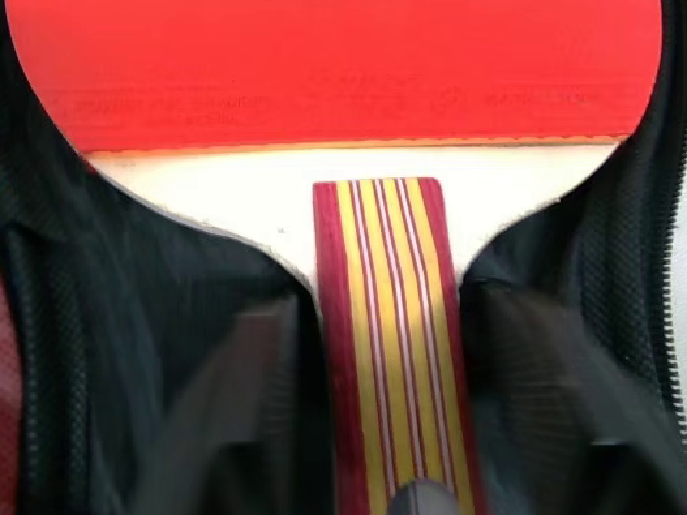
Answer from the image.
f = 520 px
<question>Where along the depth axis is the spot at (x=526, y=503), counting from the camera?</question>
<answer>8.3 cm from the camera.</answer>
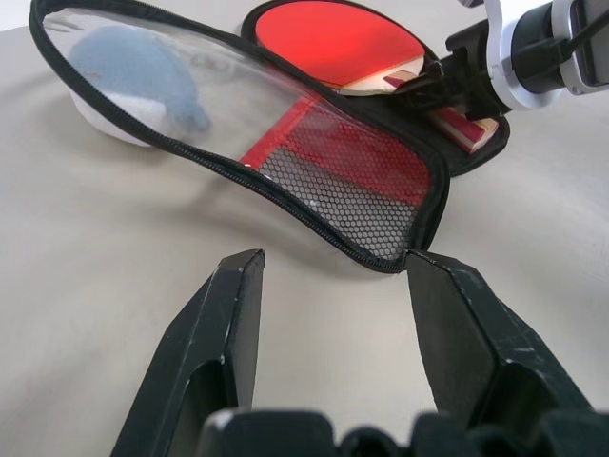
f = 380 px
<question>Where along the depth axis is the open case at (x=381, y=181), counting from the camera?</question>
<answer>26.4 cm from the camera.</answer>
